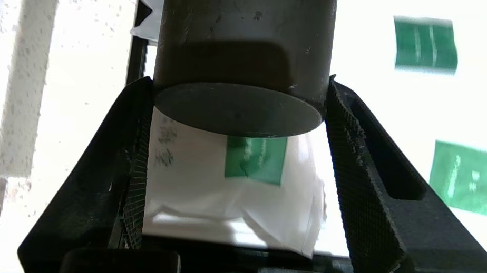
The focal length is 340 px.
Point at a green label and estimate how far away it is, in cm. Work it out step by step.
Location: (255, 154)
Endpoints: (226, 153), (283, 161)
Size in the image = sqrt((283 - 226)^2 + (161 - 153)^2) = 58 px
Real size ≈ 2.8 cm
Depth = focal length * real size / size in the image = 340 * 2.8 / 58 = 16.4 cm
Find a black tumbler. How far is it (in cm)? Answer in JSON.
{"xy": [242, 72], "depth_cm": 9.4}
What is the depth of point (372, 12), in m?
0.186
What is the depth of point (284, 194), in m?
0.164
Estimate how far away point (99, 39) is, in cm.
26.1
